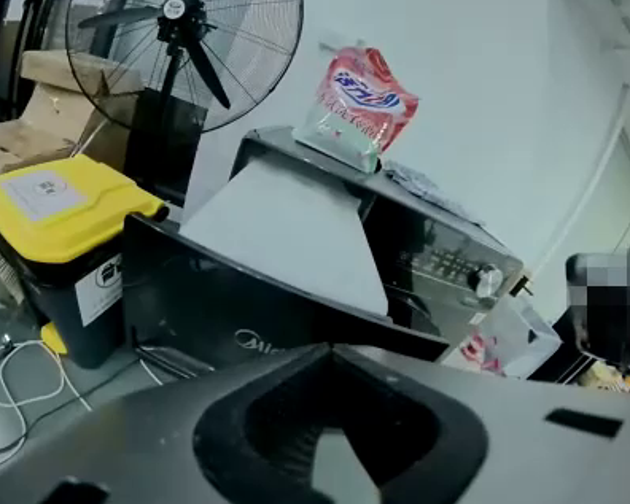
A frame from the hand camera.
Point [490, 132] — depth? I need it in centimetres. Answer in JSON.
Answer: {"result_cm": 91.4}
distance from camera to point [338, 274]? I need it in centimetres. Answer in JSON.
Answer: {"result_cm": 20.7}
need distance point [338, 274] to point [404, 155]
I need it in centimetres. Answer in JSON.
Answer: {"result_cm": 98.9}
Estimate the camera's range to point [408, 202]. I need it in centimetres. Answer in JSON.
Answer: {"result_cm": 35.8}
How far into the scene is point [401, 178], counting from the camera? I need it in centimetres. Answer in JSON.
Answer: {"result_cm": 54.4}
Which object has the greater depth, point [123, 368] or point [404, 155]? Answer in JSON.
Answer: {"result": "point [404, 155]"}
What's the distance to point [458, 38] from the camera position? I need it in centimetres. Answer in JSON.
Answer: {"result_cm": 70.4}
Find the real distance, not the image one, between point [408, 202] and point [458, 38]. I need it in centimetres. Answer in JSON.
Answer: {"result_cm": 103.8}
